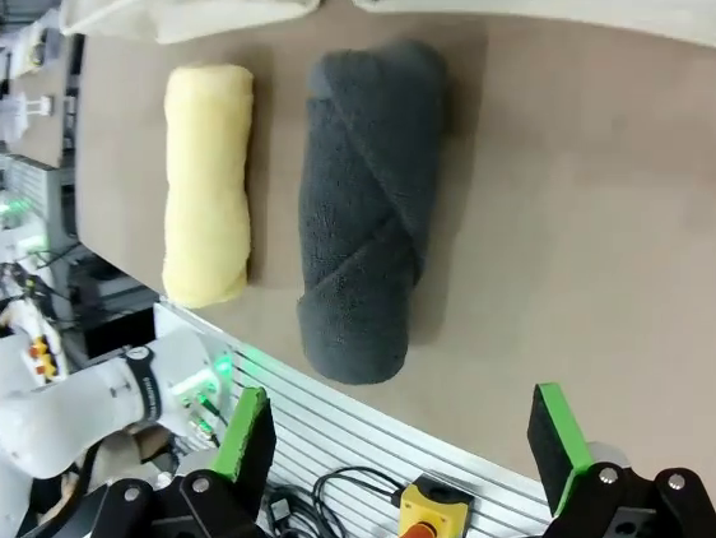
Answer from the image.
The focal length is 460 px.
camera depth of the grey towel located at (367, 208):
26.5 cm
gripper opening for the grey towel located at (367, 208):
8.1 cm
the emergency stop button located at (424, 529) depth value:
49.5 cm
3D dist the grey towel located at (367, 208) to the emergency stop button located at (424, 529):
40.7 cm
